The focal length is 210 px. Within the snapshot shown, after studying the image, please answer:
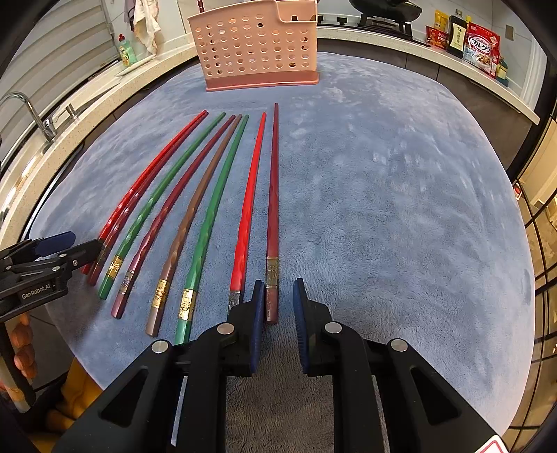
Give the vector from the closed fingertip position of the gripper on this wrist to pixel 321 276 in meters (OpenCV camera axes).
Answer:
(0.024, -0.011, -0.003)

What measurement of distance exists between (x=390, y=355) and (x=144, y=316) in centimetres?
14.7

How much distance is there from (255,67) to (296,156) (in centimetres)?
19.9

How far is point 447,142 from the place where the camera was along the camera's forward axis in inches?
7.23

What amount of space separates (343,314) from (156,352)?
0.097 m

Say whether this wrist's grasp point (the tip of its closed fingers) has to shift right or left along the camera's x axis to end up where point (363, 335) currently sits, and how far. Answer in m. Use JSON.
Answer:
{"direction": "right", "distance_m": 0.046}

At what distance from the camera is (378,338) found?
0.104 metres

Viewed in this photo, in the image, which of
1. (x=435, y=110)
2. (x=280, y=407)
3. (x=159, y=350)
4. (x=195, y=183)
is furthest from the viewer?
(x=435, y=110)

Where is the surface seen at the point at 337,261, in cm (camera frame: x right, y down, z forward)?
(3.5, 1.7, 13.0)

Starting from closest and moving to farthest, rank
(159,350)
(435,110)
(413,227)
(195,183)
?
(159,350)
(413,227)
(195,183)
(435,110)

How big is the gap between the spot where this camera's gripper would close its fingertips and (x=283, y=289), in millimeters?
6

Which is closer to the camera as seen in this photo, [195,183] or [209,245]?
[209,245]

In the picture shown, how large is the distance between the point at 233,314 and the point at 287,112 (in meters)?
0.221

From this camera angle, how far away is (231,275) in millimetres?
132

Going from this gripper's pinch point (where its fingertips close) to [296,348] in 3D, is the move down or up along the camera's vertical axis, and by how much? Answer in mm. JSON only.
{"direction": "down", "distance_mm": 26}

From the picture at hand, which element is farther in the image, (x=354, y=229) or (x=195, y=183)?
(x=195, y=183)

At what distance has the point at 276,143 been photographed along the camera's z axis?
0.627 feet

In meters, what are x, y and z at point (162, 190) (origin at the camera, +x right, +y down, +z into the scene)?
(-0.108, -0.040, 0.174)

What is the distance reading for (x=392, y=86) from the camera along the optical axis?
265 mm

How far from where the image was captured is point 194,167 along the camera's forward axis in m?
0.183

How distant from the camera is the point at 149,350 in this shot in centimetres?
6.1

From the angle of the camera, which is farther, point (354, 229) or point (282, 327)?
point (354, 229)

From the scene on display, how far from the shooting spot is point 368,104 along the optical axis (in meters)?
0.225

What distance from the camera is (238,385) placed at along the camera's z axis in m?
0.097

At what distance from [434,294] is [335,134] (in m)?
0.166

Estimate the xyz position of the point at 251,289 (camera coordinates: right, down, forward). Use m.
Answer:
(-0.017, 0.033, 0.127)

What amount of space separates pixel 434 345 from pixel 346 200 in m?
0.119
